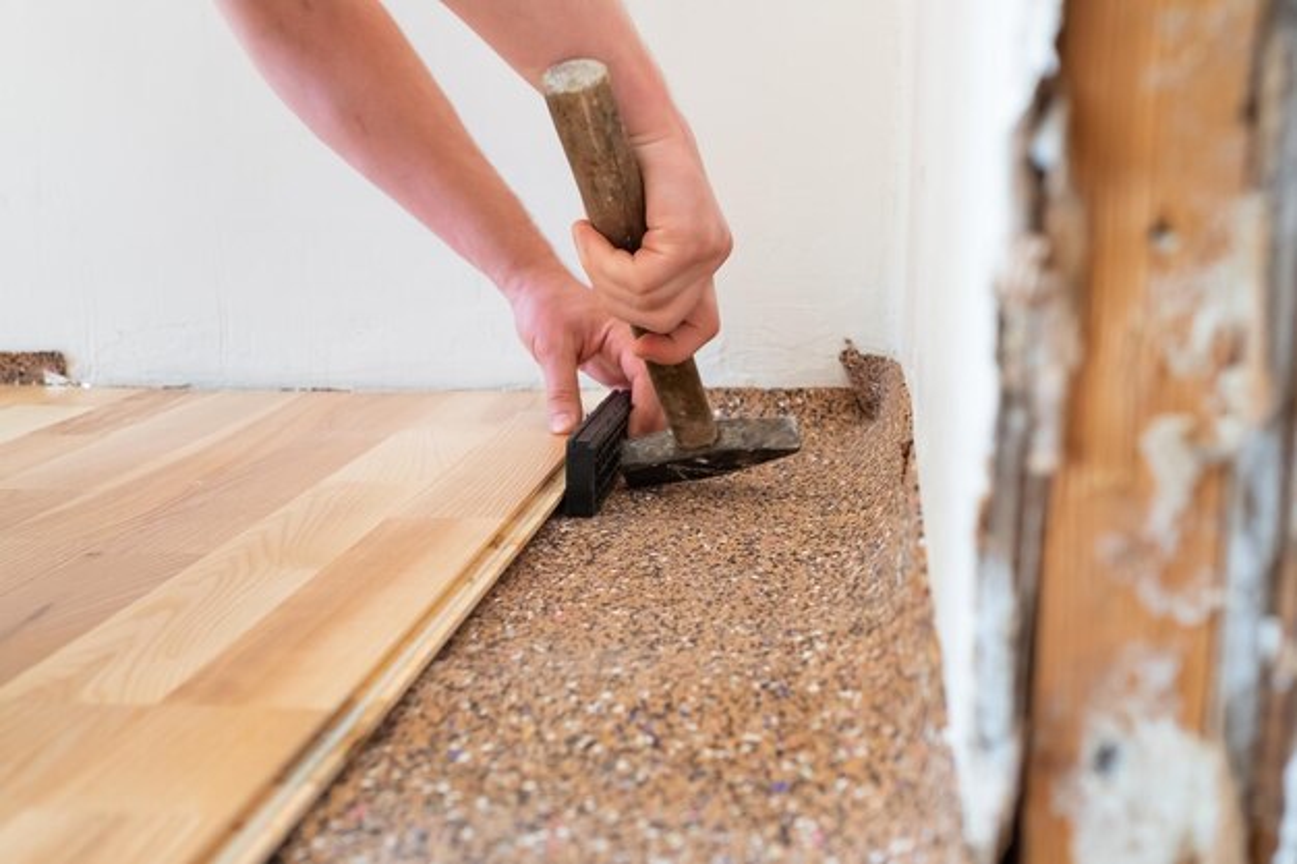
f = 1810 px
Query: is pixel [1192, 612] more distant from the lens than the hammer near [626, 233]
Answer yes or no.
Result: no
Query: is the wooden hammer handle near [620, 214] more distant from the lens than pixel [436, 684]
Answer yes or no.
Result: yes
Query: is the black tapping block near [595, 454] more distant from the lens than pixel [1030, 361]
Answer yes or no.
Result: yes
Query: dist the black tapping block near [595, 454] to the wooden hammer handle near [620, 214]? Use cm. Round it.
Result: 18 cm
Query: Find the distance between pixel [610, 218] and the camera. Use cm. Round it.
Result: 101 cm
